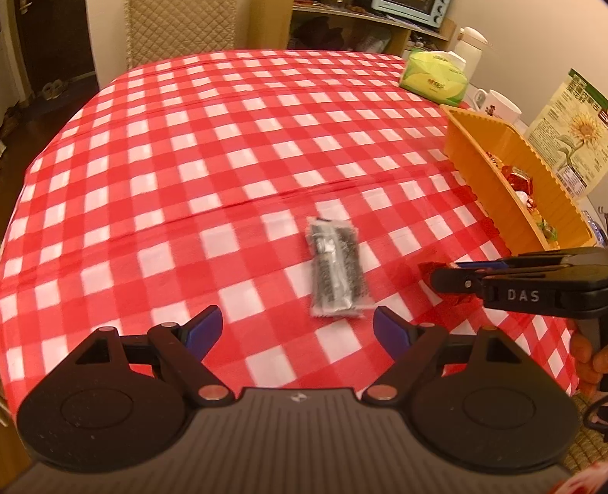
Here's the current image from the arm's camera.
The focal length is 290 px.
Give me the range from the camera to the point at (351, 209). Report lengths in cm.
28.2

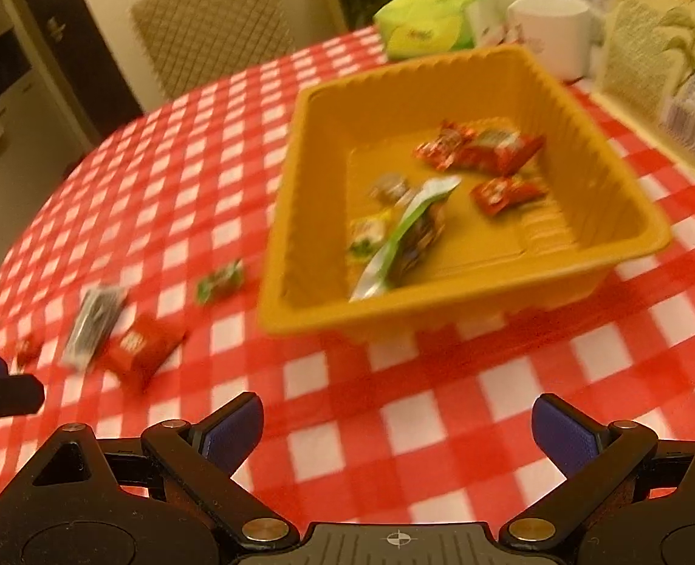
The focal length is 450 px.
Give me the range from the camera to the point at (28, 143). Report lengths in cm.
226.4

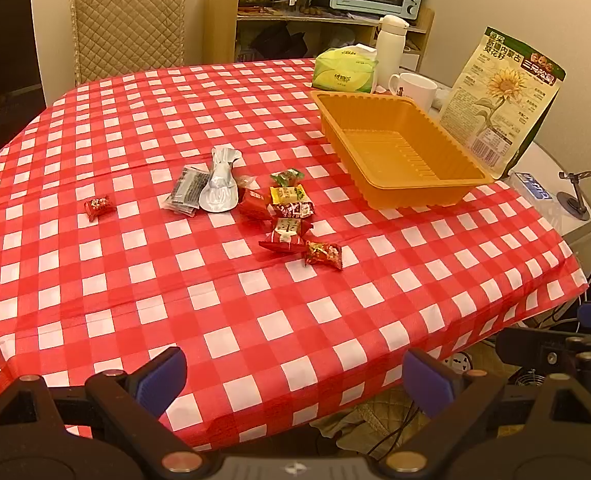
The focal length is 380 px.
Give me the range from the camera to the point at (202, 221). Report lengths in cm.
46.2

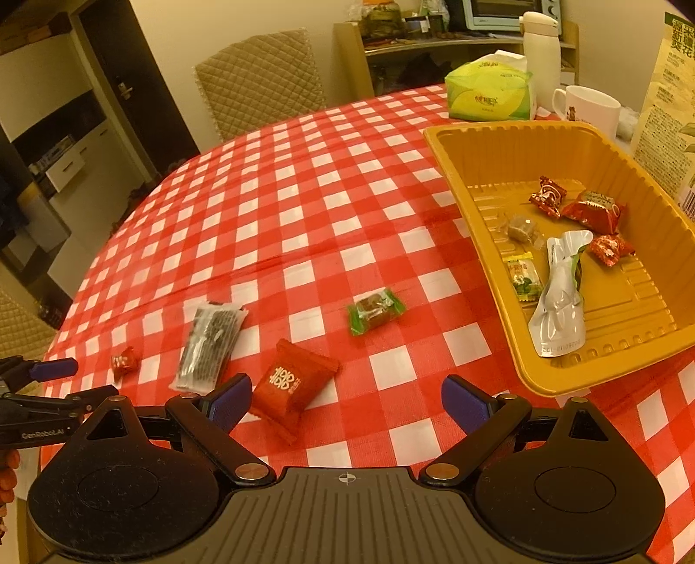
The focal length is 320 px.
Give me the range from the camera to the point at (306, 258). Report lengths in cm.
30.2

